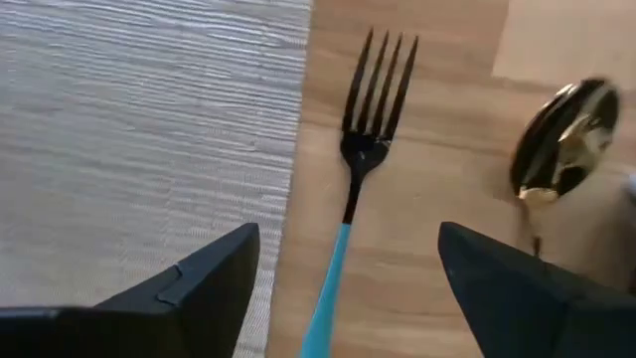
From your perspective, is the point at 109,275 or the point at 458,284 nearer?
the point at 458,284

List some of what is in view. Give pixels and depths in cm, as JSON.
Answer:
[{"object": "shiny spoon", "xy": [559, 139], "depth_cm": 12.8}, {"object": "fork", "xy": [360, 170], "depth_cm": 14.2}]

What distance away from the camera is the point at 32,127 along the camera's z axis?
0.149m

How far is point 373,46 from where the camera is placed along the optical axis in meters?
0.133

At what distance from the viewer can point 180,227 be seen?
152 mm

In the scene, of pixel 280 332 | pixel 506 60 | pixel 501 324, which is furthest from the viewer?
pixel 280 332

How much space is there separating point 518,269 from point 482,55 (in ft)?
0.314

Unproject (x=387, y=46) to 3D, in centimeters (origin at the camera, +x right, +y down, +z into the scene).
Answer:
(2.7, -5.5, 13.3)

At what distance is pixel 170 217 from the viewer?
152mm

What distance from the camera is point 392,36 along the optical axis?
13.2 cm

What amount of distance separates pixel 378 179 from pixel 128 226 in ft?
0.395

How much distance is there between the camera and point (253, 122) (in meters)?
0.142

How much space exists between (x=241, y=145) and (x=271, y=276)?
6.3 centimetres

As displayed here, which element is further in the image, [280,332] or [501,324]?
[280,332]

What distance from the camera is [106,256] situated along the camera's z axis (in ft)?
0.516

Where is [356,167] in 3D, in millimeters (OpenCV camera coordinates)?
(15, -5, 142)

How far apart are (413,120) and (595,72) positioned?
2.94 inches

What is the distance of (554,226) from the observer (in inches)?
5.54
